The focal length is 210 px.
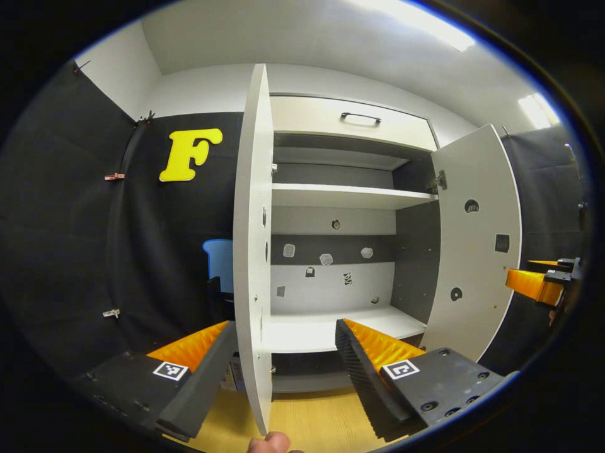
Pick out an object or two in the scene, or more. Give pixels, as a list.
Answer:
- shoe cabinet (336, 201)

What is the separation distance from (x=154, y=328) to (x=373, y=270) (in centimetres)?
64.1

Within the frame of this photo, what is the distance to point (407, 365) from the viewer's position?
0.203 ft

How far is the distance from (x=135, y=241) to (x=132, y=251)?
34 millimetres

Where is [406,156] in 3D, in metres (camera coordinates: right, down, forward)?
(0.199, -0.150, 0.330)

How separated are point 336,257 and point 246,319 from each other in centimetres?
35.9

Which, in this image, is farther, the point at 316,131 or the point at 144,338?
the point at 144,338

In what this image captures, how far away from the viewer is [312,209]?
0.448 m

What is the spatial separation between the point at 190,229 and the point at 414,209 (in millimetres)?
521

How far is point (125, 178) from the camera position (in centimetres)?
38.6

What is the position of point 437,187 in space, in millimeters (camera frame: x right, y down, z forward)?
(230, -77, 285)

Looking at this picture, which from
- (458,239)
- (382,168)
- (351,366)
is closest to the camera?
(351,366)

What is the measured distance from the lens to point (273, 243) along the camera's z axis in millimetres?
436

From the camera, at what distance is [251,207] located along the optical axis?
12.3cm

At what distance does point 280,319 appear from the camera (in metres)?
0.395

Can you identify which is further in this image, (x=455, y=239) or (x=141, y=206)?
(x=141, y=206)

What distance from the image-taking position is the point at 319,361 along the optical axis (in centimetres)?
31.5

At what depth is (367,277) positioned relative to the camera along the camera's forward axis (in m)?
0.456
